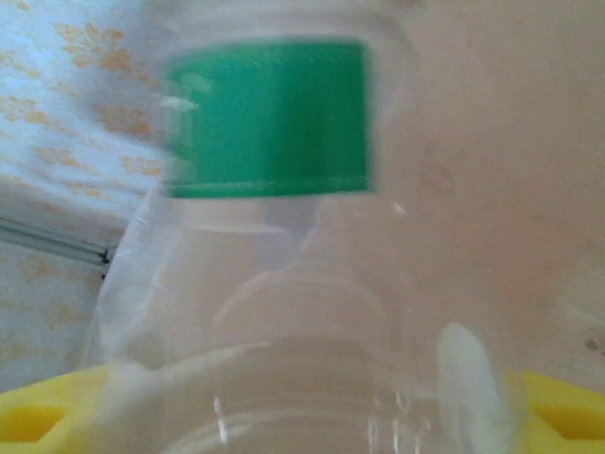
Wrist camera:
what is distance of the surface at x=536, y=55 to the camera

Roughly 13.7cm.

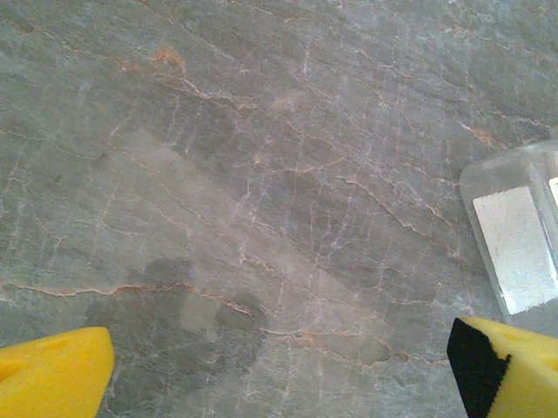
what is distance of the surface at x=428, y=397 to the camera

Roughly 21.0cm.

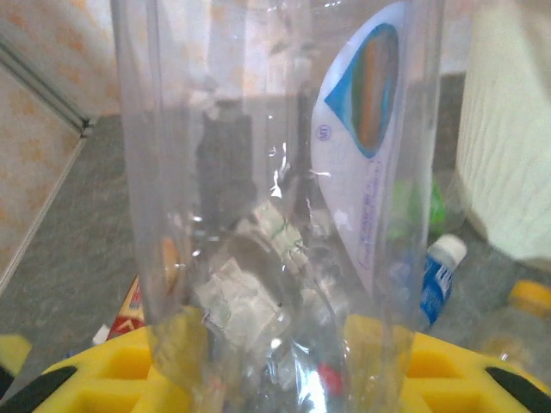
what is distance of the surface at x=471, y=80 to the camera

Roughly 26.0cm.

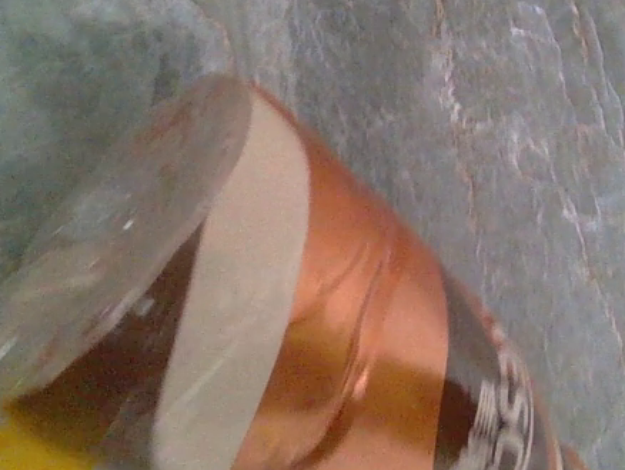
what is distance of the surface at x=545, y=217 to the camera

Roughly 15.1cm.

